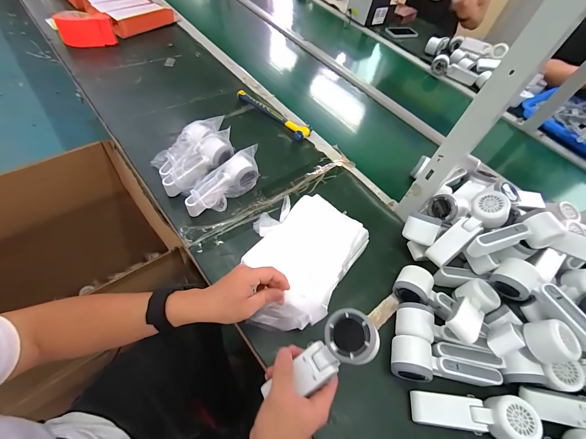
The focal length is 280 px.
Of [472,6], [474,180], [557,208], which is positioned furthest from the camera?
[472,6]

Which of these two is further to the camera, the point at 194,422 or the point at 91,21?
the point at 91,21

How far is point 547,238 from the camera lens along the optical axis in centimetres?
48.5

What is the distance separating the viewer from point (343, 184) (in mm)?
663

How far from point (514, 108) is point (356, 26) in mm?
729

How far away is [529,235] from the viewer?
495 millimetres

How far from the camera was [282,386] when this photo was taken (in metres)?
0.32

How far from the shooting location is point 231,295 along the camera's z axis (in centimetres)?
37.1

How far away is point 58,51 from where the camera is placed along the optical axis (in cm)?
84.8

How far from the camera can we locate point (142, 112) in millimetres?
732

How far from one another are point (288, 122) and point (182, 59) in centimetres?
43.7

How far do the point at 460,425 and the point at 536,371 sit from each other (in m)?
0.15

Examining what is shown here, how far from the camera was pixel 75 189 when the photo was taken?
0.81 meters

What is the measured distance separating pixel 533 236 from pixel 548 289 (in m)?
0.09

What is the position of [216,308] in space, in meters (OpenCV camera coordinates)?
(-0.101, 0.118, 0.372)

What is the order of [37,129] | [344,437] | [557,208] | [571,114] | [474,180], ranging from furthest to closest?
[37,129]
[571,114]
[474,180]
[557,208]
[344,437]

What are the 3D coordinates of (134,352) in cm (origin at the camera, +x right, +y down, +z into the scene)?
(-35.1, 29.6, 62.5)

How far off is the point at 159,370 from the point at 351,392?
41.3 cm

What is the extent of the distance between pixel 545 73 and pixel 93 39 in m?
1.55

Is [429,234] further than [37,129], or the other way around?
[37,129]

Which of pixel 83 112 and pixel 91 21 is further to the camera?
pixel 83 112

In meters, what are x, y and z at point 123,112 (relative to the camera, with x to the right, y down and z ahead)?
(-0.433, -0.275, 0.723)

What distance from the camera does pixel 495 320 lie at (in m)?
0.47
